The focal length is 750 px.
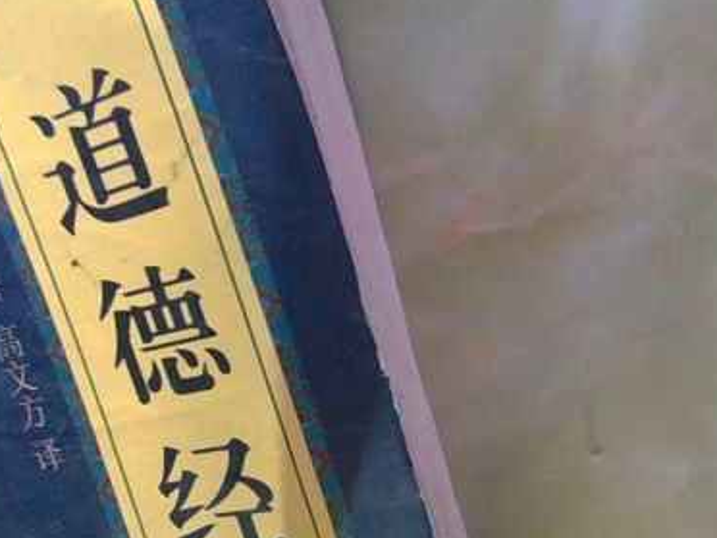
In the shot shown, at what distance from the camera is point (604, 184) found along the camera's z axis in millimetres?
83

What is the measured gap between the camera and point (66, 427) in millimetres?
99

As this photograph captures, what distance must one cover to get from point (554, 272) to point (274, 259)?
0.032m

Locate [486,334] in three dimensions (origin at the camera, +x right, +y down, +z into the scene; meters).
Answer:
(0.015, 0.008, 0.089)

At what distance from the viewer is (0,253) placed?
97 mm

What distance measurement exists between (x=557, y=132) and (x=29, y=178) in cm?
6.3

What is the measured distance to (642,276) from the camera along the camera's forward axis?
3.27 inches

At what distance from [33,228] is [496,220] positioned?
0.187 ft

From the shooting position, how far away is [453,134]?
0.285 feet

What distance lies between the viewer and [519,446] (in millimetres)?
90

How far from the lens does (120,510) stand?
0.322 feet

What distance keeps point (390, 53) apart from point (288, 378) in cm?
3.9

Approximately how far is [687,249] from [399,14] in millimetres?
42

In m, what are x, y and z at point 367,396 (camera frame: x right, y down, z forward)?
(0.001, 0.014, 0.084)

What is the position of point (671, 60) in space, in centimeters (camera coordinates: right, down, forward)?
(3.3, -2.2, 7.9)

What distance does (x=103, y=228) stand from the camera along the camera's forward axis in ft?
0.299

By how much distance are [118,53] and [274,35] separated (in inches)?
0.76

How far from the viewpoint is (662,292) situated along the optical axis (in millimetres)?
83
